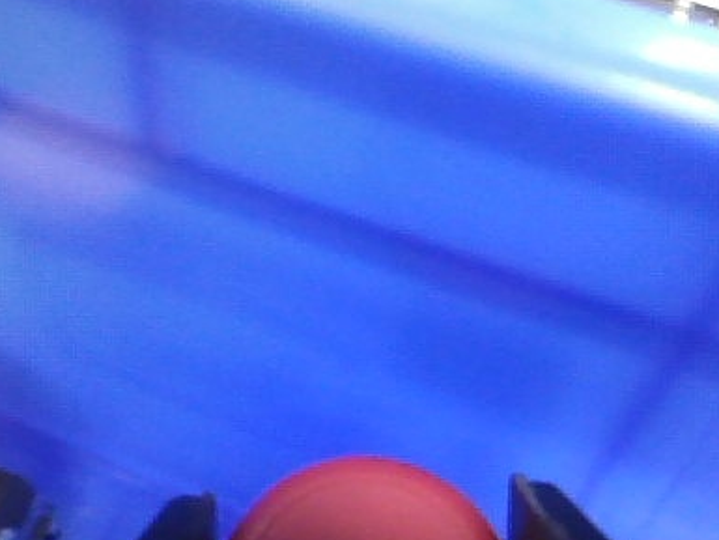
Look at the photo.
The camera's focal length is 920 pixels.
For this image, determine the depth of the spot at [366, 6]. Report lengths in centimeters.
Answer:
9.1 cm
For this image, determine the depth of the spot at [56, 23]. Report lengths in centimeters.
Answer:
10.8 cm
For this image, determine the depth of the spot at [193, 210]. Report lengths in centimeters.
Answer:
12.5 cm
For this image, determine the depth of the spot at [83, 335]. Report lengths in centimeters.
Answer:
16.9 cm
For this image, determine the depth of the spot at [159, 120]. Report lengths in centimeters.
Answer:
11.4 cm
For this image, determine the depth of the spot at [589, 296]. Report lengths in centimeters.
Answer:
10.8 cm
